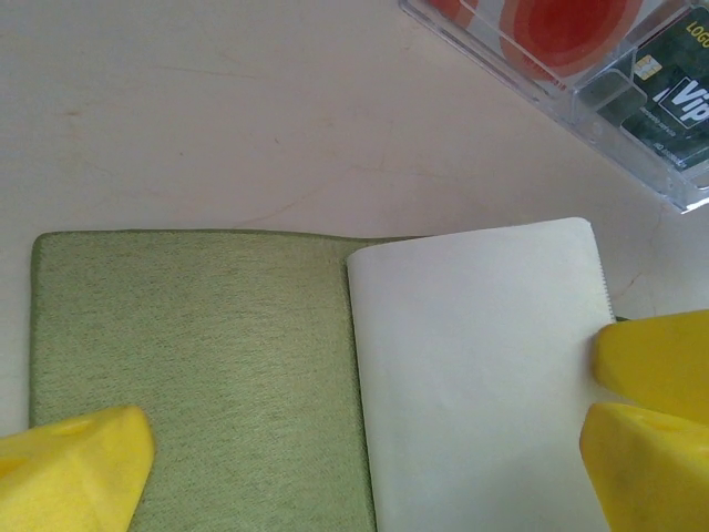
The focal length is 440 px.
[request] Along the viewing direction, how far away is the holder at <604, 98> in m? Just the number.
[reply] 0.204
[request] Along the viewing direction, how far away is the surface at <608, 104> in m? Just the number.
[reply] 0.207
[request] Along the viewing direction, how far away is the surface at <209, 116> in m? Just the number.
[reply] 0.123
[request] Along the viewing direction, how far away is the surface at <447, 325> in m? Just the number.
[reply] 0.122
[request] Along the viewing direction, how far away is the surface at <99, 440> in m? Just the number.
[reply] 0.079
